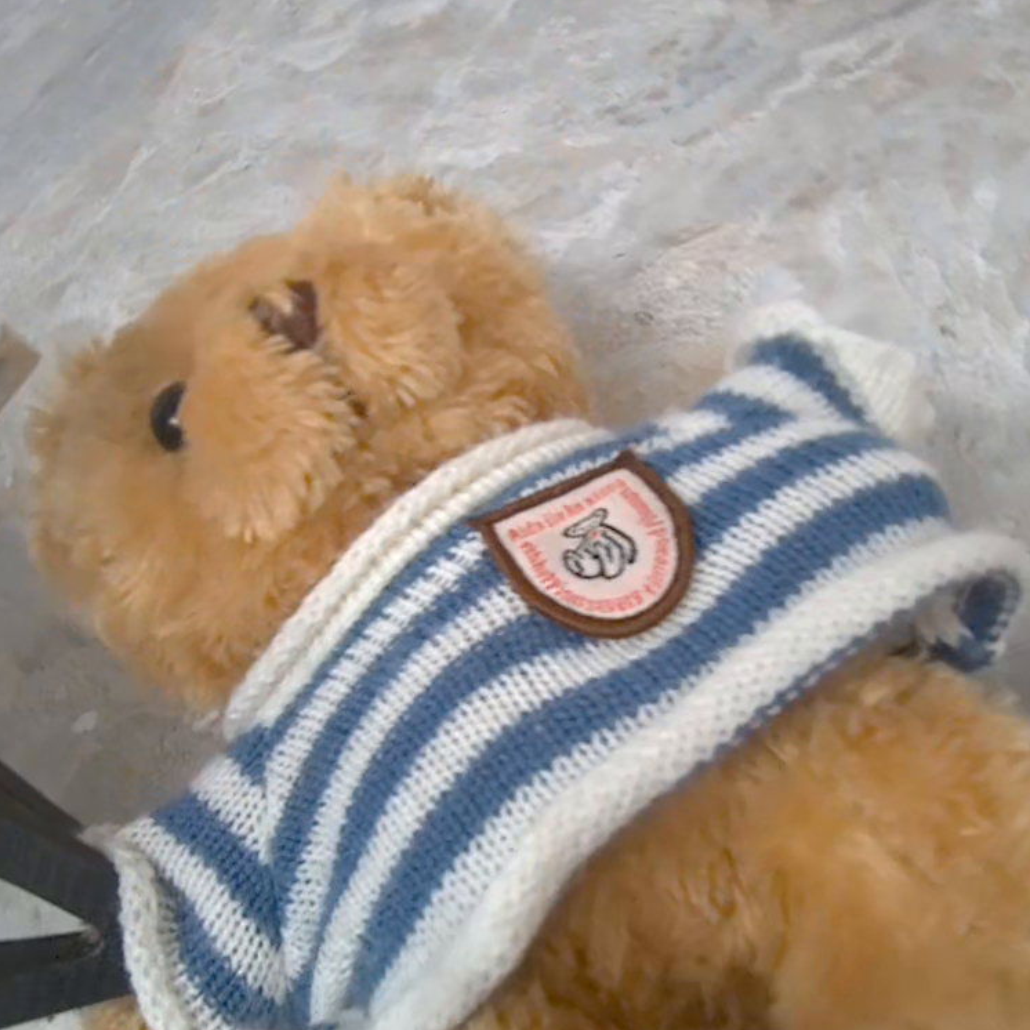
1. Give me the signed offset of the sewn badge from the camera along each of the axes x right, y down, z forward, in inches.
[0.6, -0.5, 6.1]
